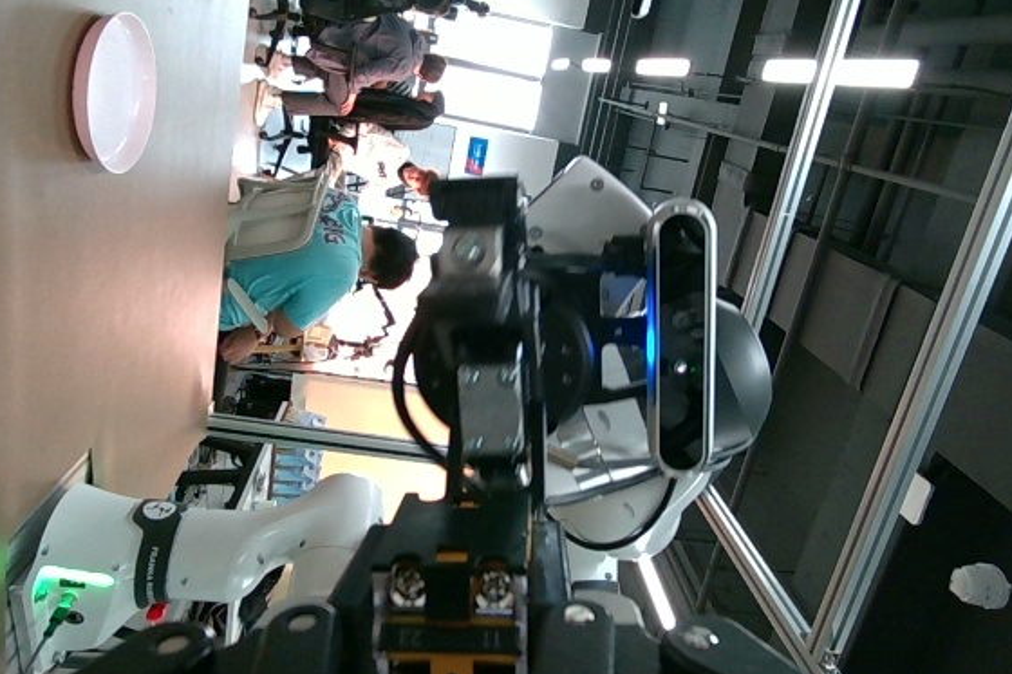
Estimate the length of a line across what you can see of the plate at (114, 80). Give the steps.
Physical size ≈ 17.5 cm
Edge pixels: (114, 15), (114, 172)
Size in pixels = 172 - 15 = 157 px
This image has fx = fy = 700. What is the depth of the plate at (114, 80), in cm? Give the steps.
Depth = focal length * physical size / size in pixels = 700 * 17.5 / 157 = 78.0 cm
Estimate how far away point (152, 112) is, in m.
0.904
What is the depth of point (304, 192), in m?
2.216
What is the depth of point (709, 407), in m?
0.288
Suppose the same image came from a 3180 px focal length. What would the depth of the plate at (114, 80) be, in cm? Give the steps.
Depth = focal length * physical size / size in pixels = 3180 * 17.5 / 157 = 354.5 cm
